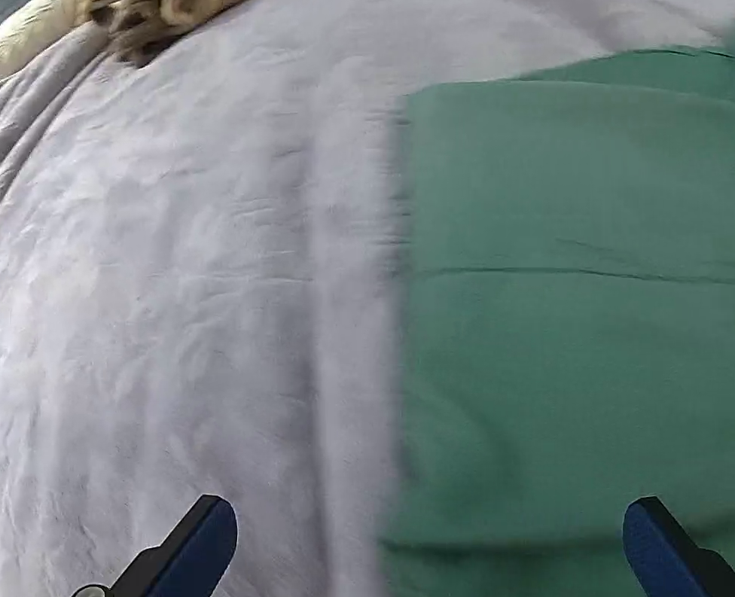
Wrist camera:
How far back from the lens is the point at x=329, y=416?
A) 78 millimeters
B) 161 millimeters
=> B
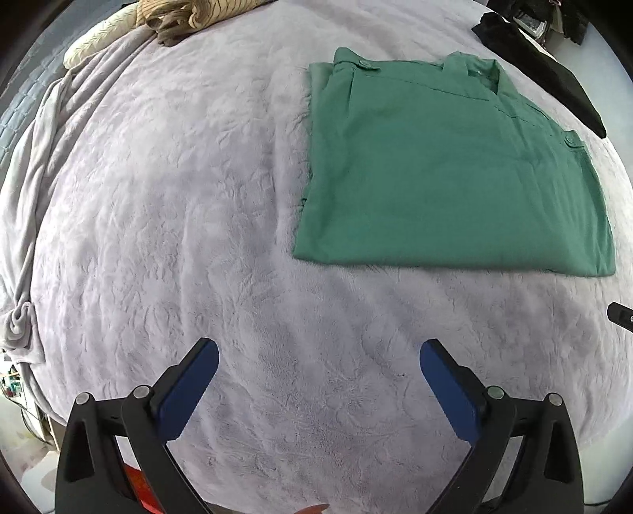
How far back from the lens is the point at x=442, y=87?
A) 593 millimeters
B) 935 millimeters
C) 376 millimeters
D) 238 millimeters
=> C
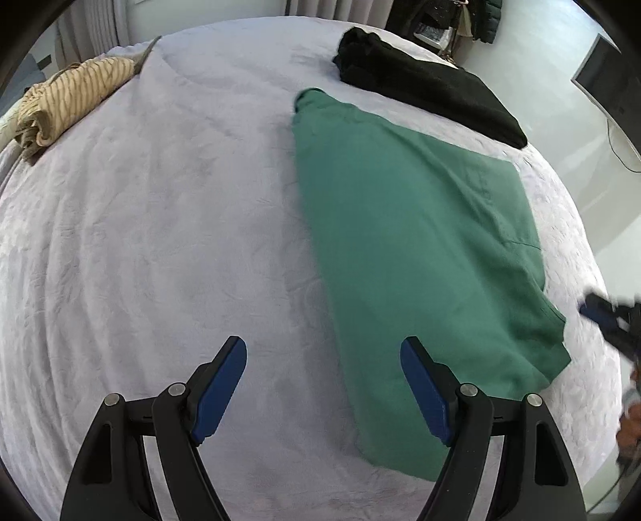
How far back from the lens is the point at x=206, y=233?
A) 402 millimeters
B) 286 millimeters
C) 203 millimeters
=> C
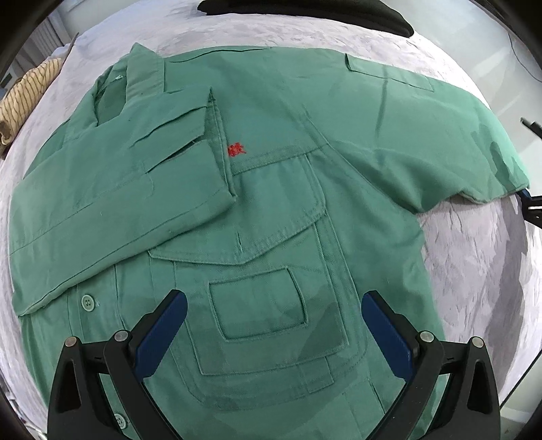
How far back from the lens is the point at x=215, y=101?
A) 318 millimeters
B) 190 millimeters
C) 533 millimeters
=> B
